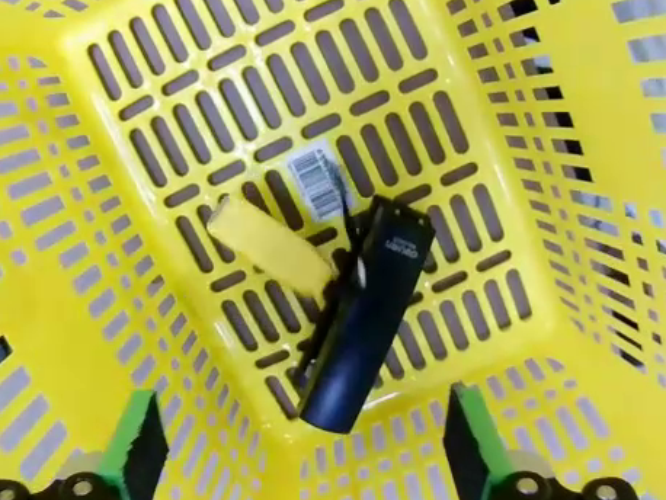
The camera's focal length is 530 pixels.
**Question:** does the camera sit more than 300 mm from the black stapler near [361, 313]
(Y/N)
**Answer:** N

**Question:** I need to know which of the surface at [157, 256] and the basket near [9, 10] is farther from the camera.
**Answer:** surface at [157, 256]

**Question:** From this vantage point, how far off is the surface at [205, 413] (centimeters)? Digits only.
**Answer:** 25.8

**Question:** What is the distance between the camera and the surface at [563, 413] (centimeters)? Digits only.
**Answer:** 24.5

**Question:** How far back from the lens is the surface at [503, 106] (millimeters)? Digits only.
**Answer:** 237

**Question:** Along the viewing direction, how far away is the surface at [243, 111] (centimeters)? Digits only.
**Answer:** 26.3

